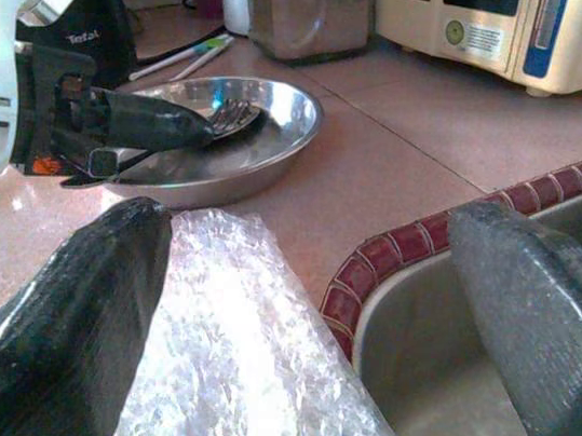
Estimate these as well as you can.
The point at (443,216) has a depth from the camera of 229 mm.
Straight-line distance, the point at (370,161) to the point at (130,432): 206 mm.
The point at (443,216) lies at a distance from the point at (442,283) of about 36 mm.
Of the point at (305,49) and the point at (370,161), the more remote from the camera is the point at (305,49).
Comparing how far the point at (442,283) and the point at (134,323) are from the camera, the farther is the point at (442,283).
